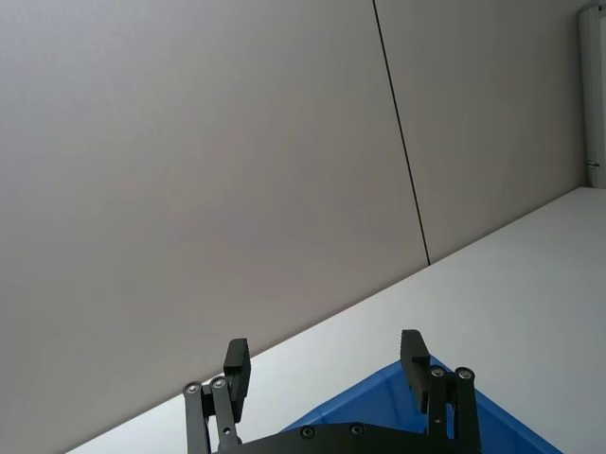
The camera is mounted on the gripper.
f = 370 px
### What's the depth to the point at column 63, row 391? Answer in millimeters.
464 mm

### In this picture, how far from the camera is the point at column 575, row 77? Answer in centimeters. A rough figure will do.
74 cm

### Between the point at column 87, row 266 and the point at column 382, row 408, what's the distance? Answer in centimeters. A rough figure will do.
38 cm

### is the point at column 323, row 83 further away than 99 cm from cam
Nope

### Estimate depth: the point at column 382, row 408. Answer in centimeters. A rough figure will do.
36 cm

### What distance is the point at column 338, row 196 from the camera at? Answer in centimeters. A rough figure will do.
58 cm

